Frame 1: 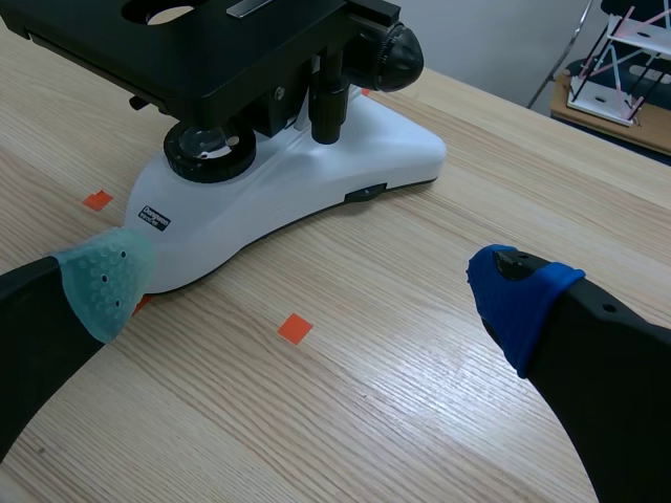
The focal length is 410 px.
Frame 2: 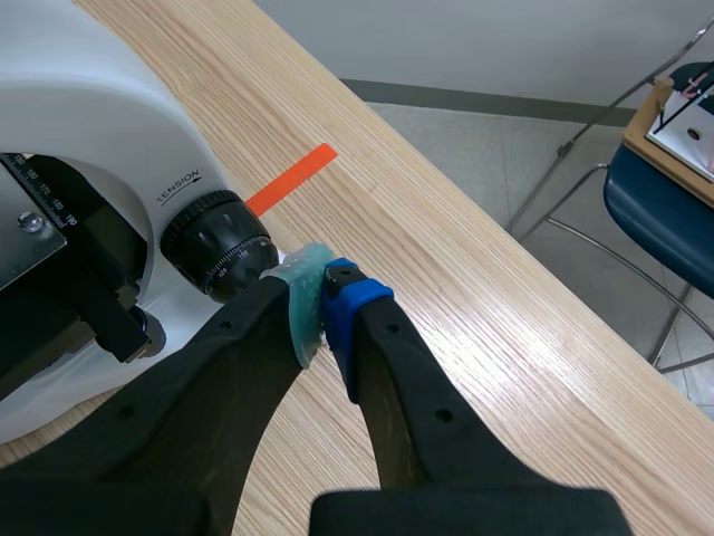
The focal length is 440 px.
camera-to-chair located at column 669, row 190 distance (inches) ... 32.4
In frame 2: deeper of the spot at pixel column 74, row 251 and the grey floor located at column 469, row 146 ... grey floor located at column 469, row 146
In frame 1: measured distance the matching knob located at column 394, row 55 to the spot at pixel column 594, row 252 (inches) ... 10.2
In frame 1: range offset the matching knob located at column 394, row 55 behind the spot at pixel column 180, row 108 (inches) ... 4.7
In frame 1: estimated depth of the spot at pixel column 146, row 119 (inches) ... 16.8
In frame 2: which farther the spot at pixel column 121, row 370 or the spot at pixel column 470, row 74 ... spot at pixel column 470, row 74
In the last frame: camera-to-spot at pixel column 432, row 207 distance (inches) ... 16.6
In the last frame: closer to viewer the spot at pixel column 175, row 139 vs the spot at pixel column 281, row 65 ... spot at pixel column 175, row 139
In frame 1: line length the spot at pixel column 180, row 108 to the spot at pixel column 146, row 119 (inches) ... 11.9
